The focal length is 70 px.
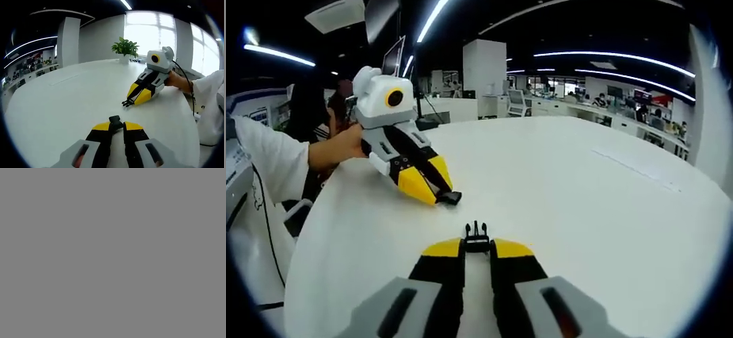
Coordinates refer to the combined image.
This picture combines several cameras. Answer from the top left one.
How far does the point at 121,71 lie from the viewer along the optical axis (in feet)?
1.656

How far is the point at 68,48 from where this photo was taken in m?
2.076

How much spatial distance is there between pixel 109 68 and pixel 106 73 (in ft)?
0.573

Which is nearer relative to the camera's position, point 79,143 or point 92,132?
point 79,143

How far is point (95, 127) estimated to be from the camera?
0.083m

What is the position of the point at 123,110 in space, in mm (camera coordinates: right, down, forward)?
(21, 53, 171)

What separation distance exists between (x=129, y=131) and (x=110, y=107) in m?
0.105

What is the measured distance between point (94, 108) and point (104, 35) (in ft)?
10.176

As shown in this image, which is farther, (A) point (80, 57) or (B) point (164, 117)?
(A) point (80, 57)

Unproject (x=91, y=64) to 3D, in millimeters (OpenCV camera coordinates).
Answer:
(-261, -252, 756)

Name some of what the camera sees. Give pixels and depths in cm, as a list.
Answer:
- socket (115, 120): 12.5 cm

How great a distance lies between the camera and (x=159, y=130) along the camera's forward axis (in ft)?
0.353

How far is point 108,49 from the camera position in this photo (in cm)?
256.3

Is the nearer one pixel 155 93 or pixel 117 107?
pixel 117 107

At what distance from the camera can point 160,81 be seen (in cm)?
18.2

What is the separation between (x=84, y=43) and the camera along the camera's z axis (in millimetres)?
3012

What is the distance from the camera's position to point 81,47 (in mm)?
3196

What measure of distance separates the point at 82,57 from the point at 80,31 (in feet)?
5.250
